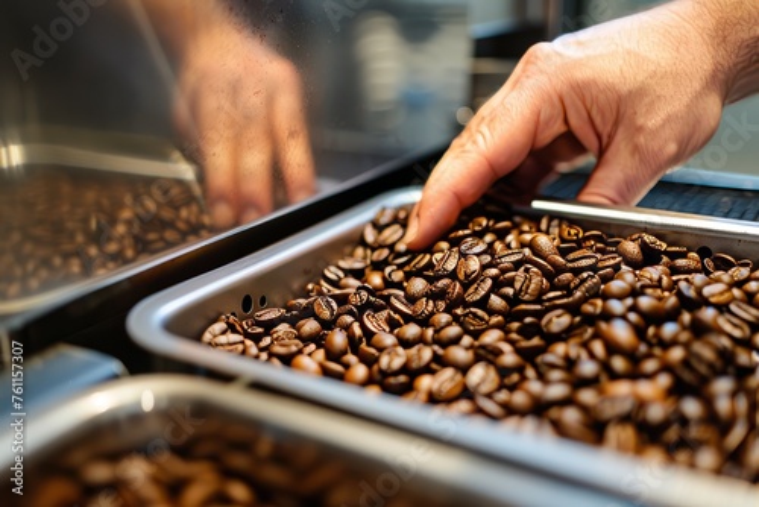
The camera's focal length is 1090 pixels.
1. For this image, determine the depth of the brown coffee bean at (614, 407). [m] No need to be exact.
0.24 meters
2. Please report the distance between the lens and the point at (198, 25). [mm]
308 millimeters
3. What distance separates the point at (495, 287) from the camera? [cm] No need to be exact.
30 centimeters
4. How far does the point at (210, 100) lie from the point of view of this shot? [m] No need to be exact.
0.32 meters
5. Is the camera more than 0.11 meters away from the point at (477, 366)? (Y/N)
Y
